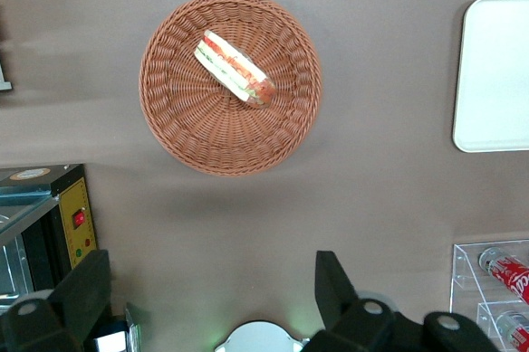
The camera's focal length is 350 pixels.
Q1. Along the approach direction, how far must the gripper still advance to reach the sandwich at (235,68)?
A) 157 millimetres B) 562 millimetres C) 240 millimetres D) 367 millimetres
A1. D

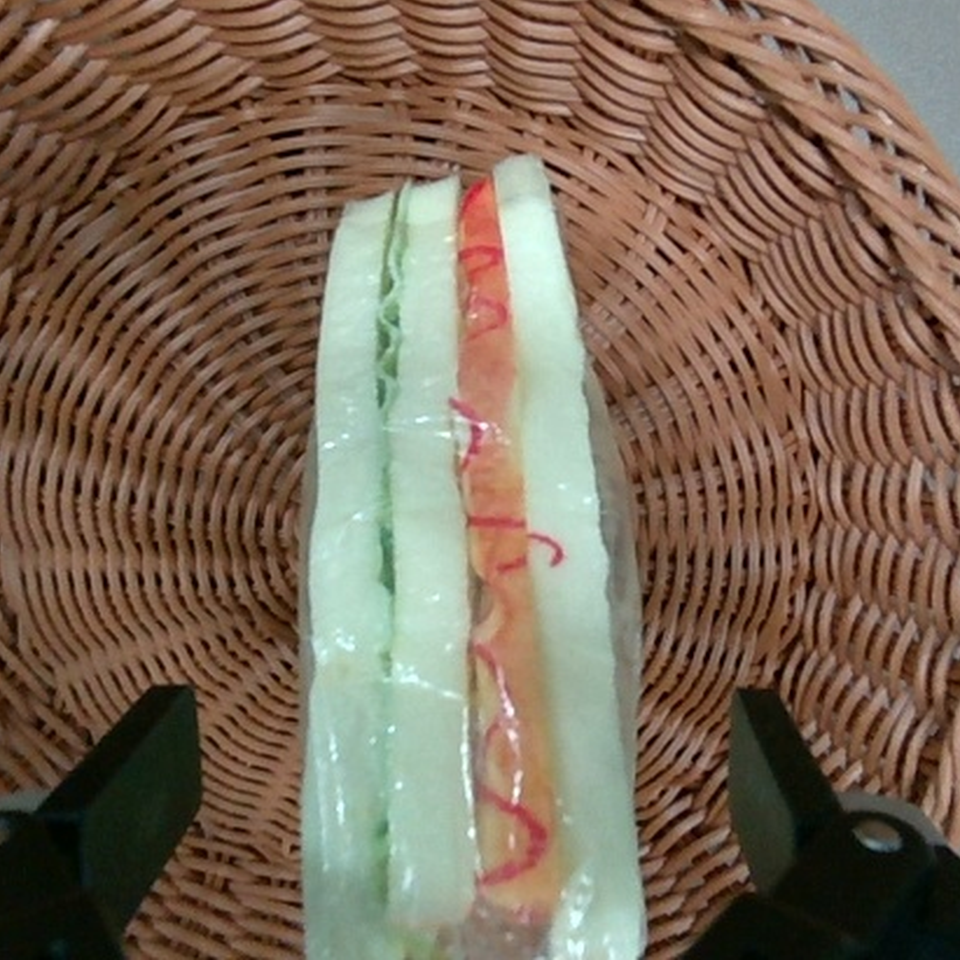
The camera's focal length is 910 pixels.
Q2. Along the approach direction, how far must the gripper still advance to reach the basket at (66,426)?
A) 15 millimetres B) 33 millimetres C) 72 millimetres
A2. C

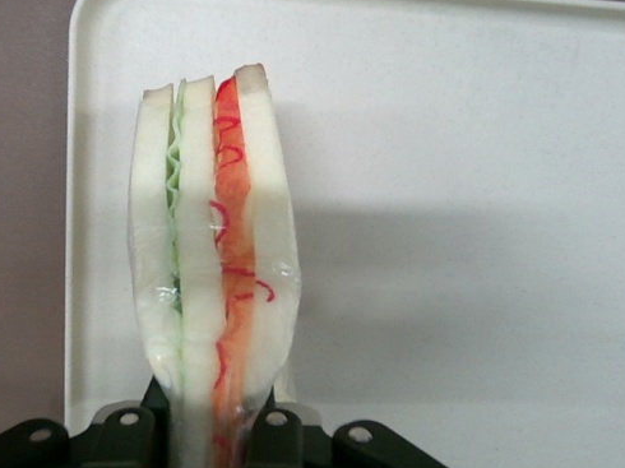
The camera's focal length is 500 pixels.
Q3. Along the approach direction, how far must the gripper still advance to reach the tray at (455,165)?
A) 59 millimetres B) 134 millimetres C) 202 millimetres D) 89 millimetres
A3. D

